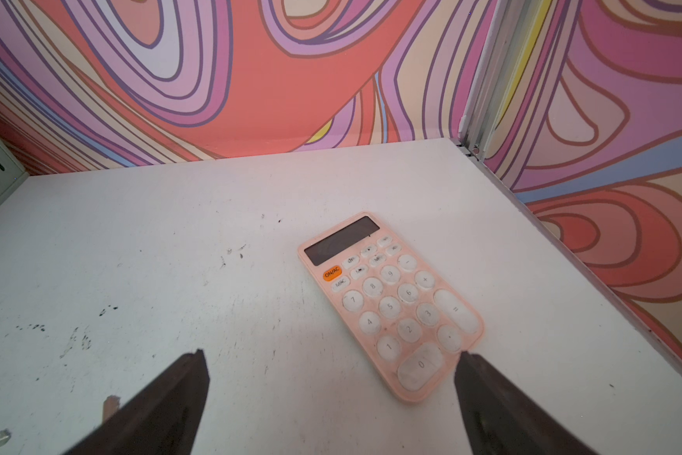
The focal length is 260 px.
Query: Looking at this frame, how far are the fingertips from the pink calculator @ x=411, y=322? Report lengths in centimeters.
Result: 11.7
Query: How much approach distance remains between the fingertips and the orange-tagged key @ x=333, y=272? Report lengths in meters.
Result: 0.120
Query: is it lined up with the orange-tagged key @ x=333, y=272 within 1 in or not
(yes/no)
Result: no
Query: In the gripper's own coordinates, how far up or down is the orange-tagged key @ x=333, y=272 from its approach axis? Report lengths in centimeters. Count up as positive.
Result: -4.9
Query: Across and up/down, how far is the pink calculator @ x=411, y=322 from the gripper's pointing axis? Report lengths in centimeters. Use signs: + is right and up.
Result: 5.6, -6.3
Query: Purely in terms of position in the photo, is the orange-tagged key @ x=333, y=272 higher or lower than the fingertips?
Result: higher
